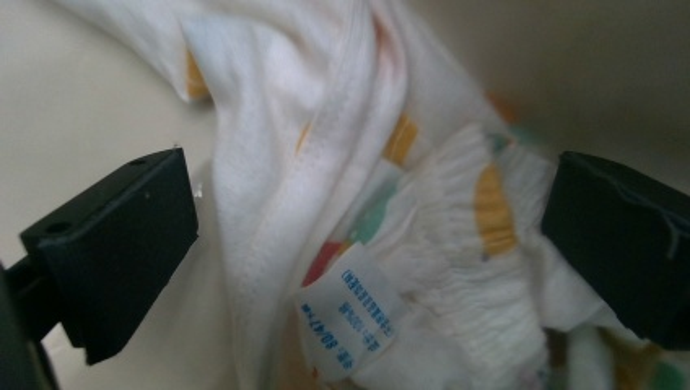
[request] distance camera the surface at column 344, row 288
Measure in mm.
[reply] 70 mm
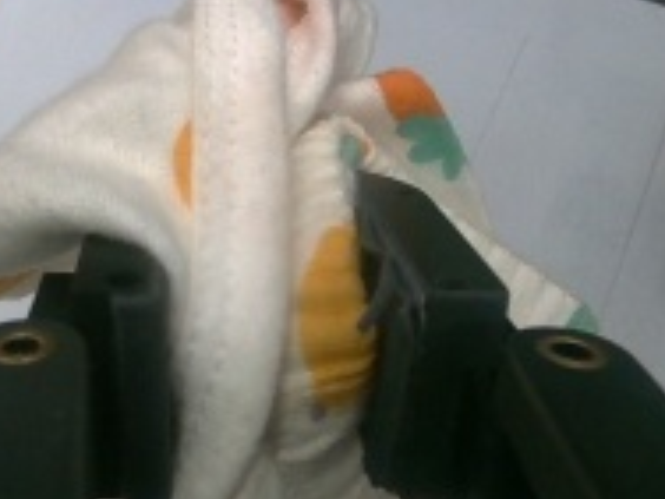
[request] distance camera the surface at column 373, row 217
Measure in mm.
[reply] 103 mm
